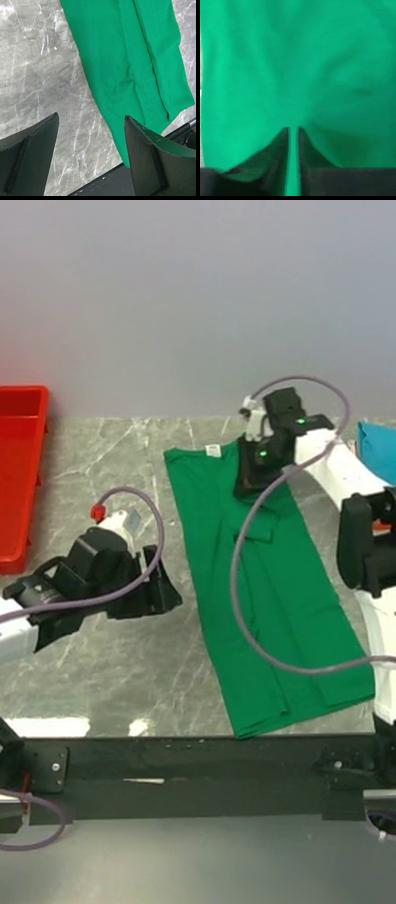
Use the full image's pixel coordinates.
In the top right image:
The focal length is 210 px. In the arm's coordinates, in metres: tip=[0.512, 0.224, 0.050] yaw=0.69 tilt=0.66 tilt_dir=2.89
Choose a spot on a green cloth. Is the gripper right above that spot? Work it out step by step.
Green cloth: at (339, 49)
Spot straight below the gripper: (304, 121)
Offset right in the picture ≈ 0.024 m
Offset up in the picture ≈ 0.056 m
Picture right, in the arm's axes = (cos(yaw), sin(yaw)) = (cos(0.69), sin(0.69)) = (0.771, 0.637)
Picture up, in the arm's axes = (-sin(yaw), cos(yaw)) = (-0.637, 0.771)
Move = offset right · picture right + offset up · picture up = 0.024 · (0.771, 0.637) + 0.056 · (-0.637, 0.771) = (-0.017, 0.058) m
Target = tip + move = (0.512, 0.224) + (-0.017, 0.058) = (0.495, 0.282) m
Length of the move = √((-0.017)² + 0.058²) = 0.060 m
Lined up (within 0.02 m)? 0.060 ≥ 0.02, so no
